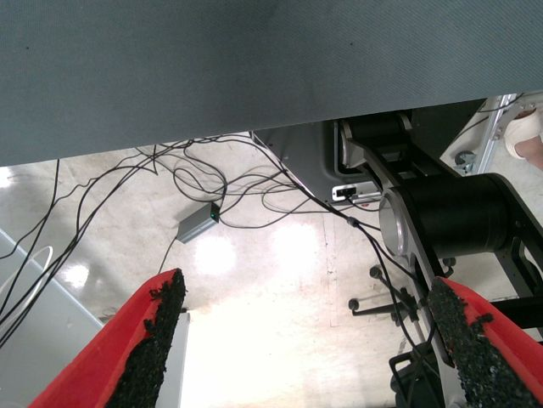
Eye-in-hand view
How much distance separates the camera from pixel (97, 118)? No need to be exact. 18 centimeters
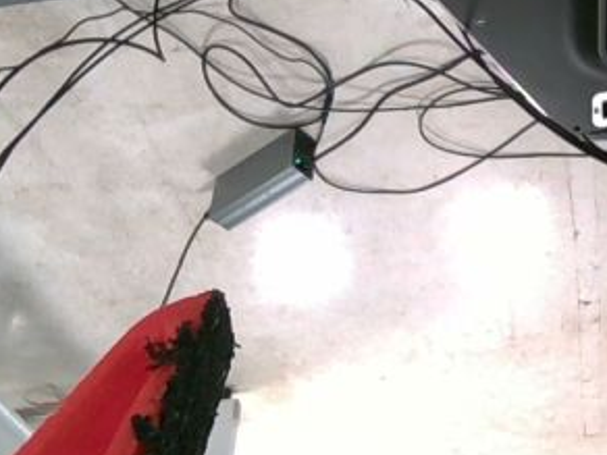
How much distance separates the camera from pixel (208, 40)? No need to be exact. 122 centimeters
